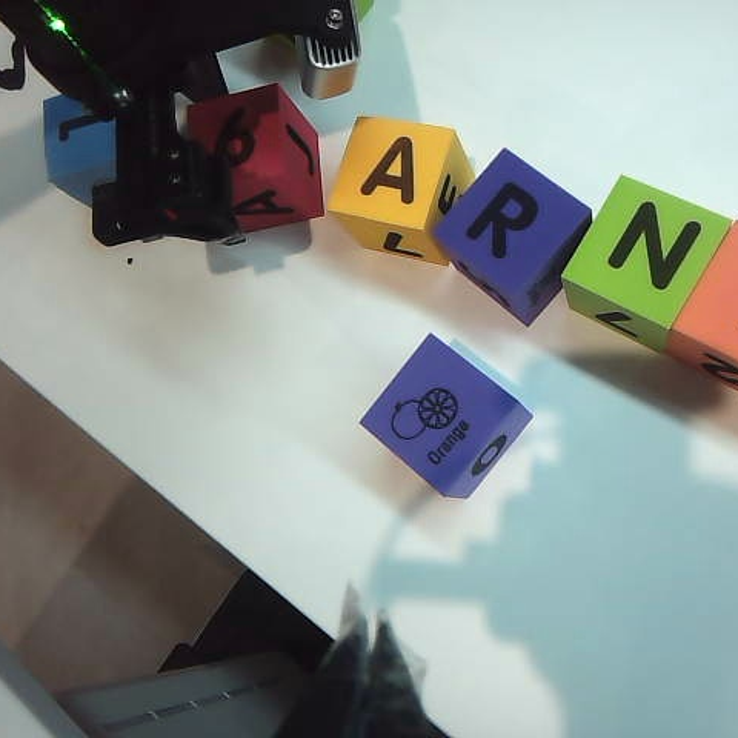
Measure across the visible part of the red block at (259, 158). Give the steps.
Real span ≈ 7.0 cm
Edges: (243, 92), (275, 225)
Span in the image = √((275 − 243)² + (225 − 92)²) = 137 px
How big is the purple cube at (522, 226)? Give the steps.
Real span ≈ 5.6 cm
Edges: (477, 283), (557, 185)
Span in the image = √((557 − 477)² + (283 − 185)²) = 127 px
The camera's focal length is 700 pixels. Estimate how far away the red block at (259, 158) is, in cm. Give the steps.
Depth = focal length × real span ÷ span in the image = 700 × 7.0 ÷ 137 = 35.8 cm
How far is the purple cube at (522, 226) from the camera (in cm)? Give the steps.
Depth = focal length × real span ÷ span in the image = 700 × 5.6 ÷ 127 = 30.9 cm
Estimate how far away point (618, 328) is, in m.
0.335
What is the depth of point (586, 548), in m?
0.330
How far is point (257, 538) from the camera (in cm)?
37.5
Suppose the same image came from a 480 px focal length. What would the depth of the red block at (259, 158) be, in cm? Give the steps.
Depth = focal length × real span ÷ span in the image = 480 × 7.0 ÷ 137 = 24.5 cm
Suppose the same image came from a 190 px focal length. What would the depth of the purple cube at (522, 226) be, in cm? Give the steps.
Depth = focal length × real span ÷ span in the image = 190 × 5.6 ÷ 127 = 8.4 cm
